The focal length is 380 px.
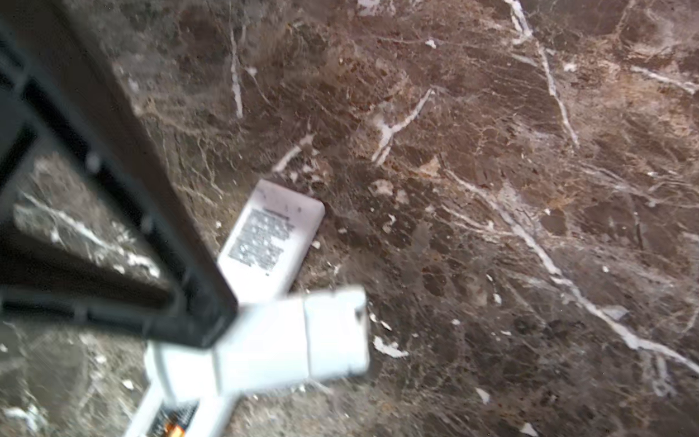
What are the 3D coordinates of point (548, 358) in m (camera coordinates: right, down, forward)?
(0.115, 0.077, 0.214)

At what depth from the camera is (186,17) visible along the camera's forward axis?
34.6 centimetres

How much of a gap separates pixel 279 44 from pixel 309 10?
0.040 m

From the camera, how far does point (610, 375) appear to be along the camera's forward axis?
0.209 metres

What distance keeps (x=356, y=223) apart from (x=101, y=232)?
0.605 ft

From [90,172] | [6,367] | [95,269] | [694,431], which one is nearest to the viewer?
[90,172]

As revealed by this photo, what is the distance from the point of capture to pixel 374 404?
0.687 feet

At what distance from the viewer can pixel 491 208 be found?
25.4 cm

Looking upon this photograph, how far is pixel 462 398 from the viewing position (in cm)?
20.8

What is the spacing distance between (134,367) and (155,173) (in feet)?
0.635

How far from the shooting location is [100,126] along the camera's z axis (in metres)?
0.075

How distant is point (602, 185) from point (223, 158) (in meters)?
0.261

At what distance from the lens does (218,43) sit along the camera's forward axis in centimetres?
33.1

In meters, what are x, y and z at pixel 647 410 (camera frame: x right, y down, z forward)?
(0.162, 0.098, 0.200)

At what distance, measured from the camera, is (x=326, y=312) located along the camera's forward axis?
10.3cm

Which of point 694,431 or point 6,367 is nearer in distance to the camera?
point 694,431

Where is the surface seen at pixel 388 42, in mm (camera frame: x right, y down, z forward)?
(30, -127, 317)

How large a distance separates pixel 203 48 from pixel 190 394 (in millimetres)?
303

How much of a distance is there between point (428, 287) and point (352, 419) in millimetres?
88

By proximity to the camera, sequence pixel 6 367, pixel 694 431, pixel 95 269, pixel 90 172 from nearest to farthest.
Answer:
pixel 90 172 < pixel 95 269 < pixel 694 431 < pixel 6 367

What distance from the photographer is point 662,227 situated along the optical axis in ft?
0.795

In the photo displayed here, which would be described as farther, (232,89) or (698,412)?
(232,89)

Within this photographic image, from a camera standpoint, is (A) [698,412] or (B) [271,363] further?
(A) [698,412]
